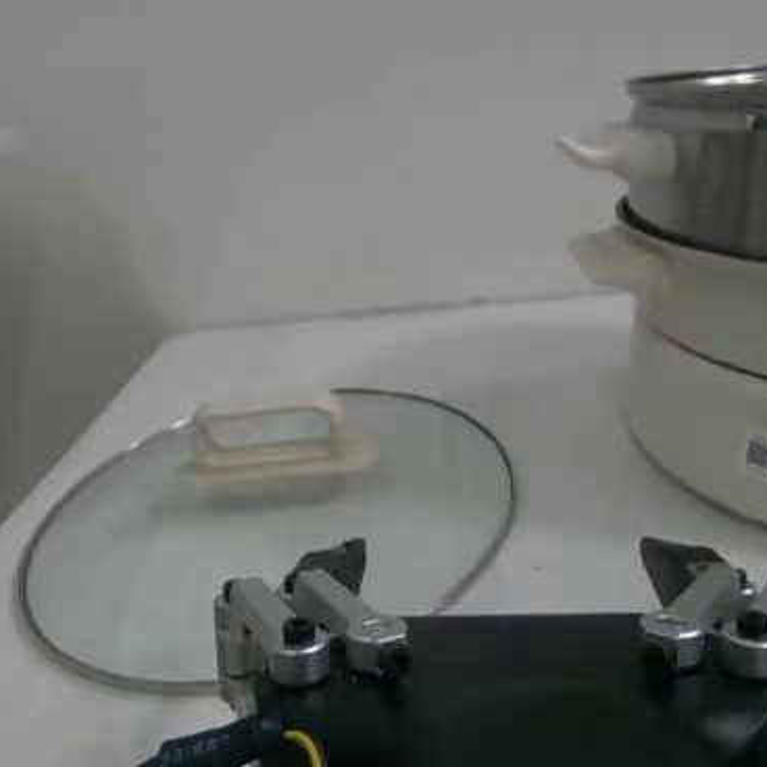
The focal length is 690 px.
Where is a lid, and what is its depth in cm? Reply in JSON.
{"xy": [242, 490], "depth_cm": 43.4}
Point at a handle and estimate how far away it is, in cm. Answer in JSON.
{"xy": [626, 151], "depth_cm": 33.4}
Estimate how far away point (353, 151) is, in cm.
65.3
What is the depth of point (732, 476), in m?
0.354
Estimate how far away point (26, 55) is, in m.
0.593
